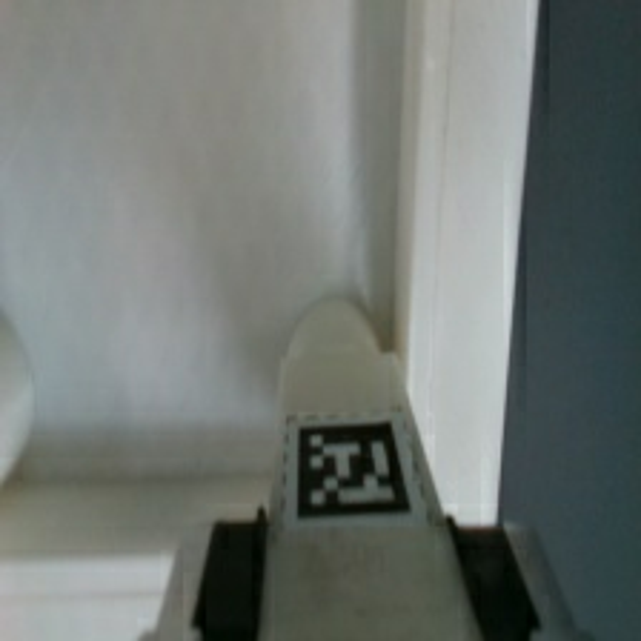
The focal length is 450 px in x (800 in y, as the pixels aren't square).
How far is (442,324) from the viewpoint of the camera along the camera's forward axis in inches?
4.71

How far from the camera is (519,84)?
110 mm

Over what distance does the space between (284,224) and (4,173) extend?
83 millimetres

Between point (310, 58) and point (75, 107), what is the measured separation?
68 millimetres

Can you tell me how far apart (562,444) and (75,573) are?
0.158 metres

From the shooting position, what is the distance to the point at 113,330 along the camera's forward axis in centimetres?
14.2

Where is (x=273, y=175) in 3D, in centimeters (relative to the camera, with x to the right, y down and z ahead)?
(-1.6, -2.4, 13.7)

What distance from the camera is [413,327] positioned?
0.120 meters

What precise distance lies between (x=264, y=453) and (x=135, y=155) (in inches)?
2.59

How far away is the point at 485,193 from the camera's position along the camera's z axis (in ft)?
0.375

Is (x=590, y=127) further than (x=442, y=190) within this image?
Yes

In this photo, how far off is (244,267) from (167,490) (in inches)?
1.89

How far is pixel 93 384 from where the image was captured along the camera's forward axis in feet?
0.474

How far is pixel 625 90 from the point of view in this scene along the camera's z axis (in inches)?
5.54

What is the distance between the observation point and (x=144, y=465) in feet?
0.491

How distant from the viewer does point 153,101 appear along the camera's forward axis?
13.2 cm

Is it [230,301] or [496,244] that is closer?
[496,244]

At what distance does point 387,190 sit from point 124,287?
8.3cm

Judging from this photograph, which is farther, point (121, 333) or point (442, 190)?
point (121, 333)

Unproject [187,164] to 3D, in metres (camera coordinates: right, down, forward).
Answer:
(-0.041, -0.025, 0.135)

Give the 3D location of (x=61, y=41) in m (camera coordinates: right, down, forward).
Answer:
(-0.075, -0.044, 0.129)
